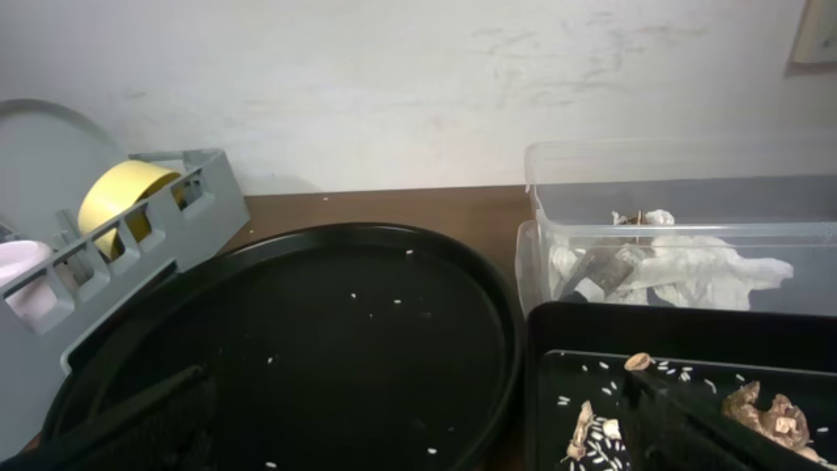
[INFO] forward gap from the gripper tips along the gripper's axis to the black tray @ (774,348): 15.6 cm
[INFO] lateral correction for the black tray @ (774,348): right
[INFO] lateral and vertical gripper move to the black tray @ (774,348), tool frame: right by 24.2 cm / down by 11.6 cm
